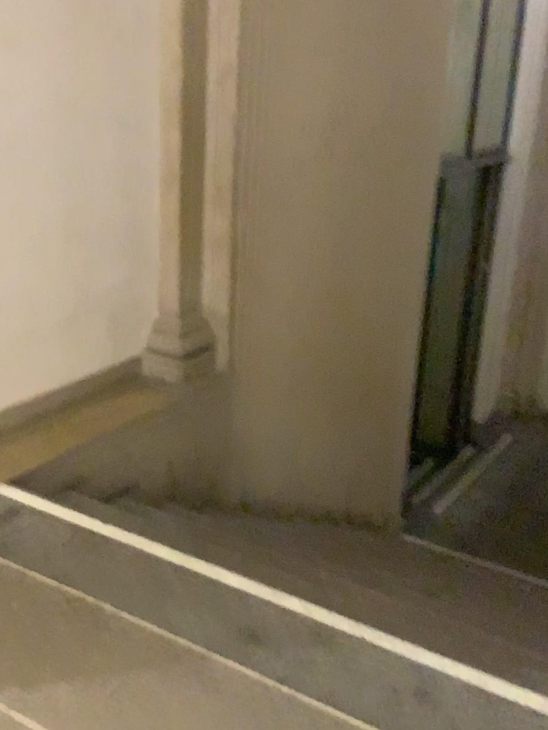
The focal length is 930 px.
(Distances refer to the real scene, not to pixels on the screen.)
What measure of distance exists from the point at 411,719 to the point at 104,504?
5.69ft

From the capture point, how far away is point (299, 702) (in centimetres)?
222

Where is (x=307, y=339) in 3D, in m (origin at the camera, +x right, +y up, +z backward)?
(0.18, 0.14, -4.93)

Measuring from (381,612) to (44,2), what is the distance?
7.84 feet

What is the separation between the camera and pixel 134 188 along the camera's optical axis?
3938 mm

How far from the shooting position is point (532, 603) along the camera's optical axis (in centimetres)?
410

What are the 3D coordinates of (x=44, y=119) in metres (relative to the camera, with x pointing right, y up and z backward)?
(-0.85, 0.91, -3.39)

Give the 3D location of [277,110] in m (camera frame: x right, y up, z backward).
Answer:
(0.02, 1.17, -4.23)

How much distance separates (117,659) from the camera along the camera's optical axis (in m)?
2.33

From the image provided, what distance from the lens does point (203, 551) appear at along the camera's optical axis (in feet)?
9.76

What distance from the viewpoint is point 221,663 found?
2332 millimetres

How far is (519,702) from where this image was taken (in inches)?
89.1

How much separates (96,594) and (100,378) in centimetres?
159

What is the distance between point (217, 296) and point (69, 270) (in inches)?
30.7

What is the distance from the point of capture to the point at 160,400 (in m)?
4.00

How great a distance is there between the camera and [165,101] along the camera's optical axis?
3900 mm
